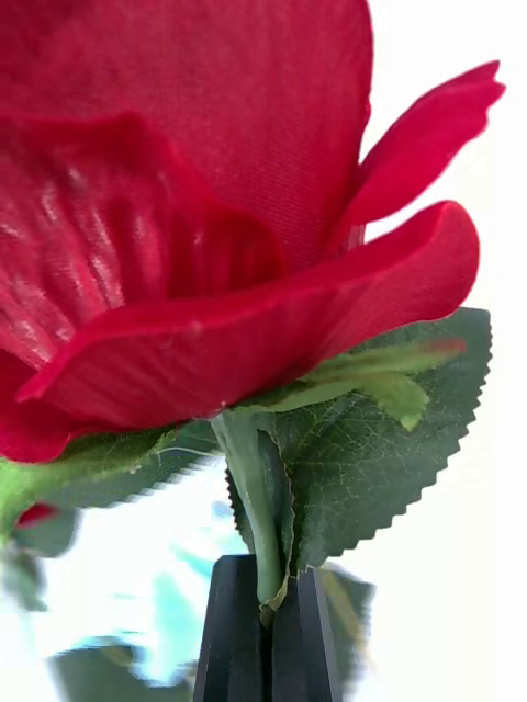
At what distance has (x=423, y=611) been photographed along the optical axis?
21.9 centimetres

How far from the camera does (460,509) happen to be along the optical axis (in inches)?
8.10

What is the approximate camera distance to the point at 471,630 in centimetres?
20.8

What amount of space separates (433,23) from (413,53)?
13 millimetres

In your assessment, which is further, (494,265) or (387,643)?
(387,643)

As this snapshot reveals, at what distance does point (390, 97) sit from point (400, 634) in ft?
0.899

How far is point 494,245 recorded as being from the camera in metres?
0.188

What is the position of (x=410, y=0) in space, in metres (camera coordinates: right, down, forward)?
(0.070, -0.162, 0.196)

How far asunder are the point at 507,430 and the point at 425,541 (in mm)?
70

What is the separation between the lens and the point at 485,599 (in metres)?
0.204

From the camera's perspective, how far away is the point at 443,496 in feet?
0.686

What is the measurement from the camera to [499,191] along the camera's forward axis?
0.609ft

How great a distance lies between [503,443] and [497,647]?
9.9 cm

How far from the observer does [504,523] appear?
196 mm

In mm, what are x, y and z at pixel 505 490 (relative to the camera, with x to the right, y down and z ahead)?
(113, 63, 195)

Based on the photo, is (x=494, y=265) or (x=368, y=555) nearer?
(x=494, y=265)
